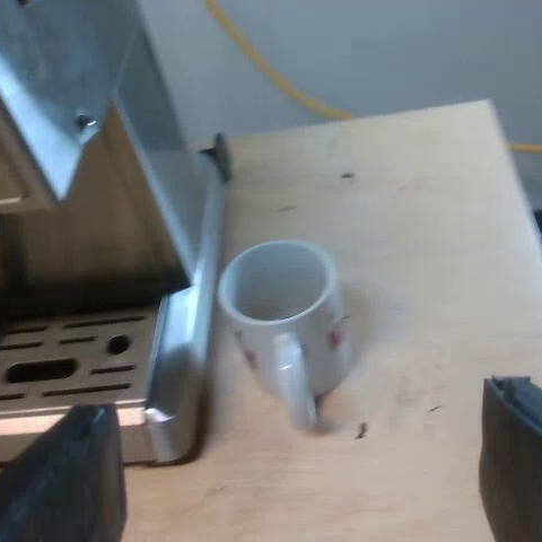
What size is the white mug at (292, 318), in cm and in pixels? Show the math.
True span: about 12.1 cm
Endpoints: (259, 244), (326, 392)
Span in pixels = sqrt((326 - 259)^2 + (392 - 244)^2) = 162 px
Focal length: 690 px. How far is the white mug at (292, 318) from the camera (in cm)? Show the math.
Depth = focal length * true span / span in pixels = 690 * 12.1 / 162 = 51.5 cm
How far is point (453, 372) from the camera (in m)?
0.51
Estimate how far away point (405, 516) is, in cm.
44.3
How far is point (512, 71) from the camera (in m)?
1.21
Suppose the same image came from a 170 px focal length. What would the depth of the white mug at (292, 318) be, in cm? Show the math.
Depth = focal length * true span / span in pixels = 170 * 12.1 / 162 = 12.7 cm
